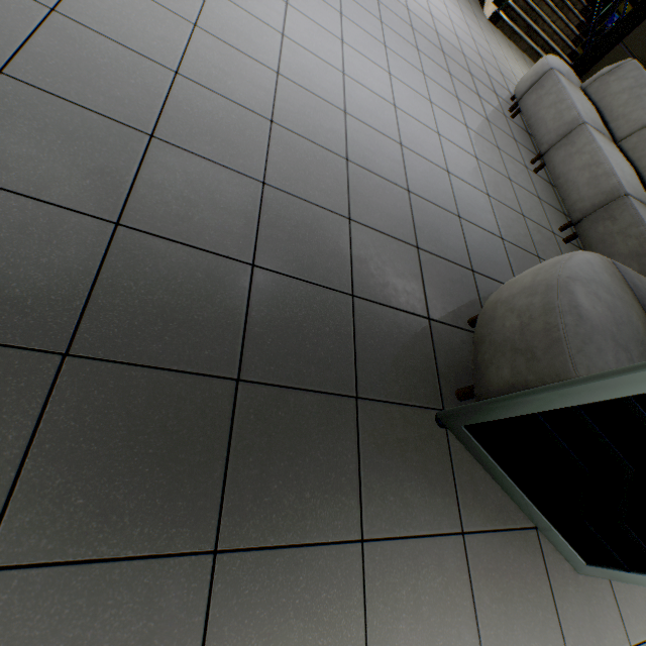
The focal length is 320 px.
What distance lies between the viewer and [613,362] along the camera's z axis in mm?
1229

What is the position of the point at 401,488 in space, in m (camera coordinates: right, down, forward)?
(0.31, 0.65, 1.28)

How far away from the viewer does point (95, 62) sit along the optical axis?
140 centimetres

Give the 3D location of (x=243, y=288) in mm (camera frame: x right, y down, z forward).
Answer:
(-319, -140, 1301)

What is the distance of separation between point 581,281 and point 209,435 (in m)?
1.64

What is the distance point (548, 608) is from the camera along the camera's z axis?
4.56 feet

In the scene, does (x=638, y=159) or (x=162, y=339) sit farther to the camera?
(x=638, y=159)

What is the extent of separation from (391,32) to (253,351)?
13.0ft

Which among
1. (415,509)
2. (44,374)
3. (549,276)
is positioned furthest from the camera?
(549,276)

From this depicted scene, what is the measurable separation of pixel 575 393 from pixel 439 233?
4.70ft

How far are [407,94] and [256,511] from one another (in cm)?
342

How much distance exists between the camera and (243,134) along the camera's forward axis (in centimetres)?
167

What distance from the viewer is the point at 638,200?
3012mm

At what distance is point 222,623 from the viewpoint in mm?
859

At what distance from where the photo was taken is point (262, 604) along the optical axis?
36.1 inches

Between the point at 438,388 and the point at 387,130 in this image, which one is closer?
the point at 438,388

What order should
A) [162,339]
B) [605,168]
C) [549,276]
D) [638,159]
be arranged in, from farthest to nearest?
[638,159] → [605,168] → [549,276] → [162,339]

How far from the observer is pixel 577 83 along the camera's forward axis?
13.7 ft

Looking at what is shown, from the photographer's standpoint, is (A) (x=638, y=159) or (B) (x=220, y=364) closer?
(B) (x=220, y=364)

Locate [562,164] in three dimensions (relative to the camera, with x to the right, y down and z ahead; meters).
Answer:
(2.59, -1.71, 3.48)

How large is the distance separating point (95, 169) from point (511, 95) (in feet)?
19.4

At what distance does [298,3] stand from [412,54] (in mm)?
1455

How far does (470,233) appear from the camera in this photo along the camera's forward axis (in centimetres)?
243
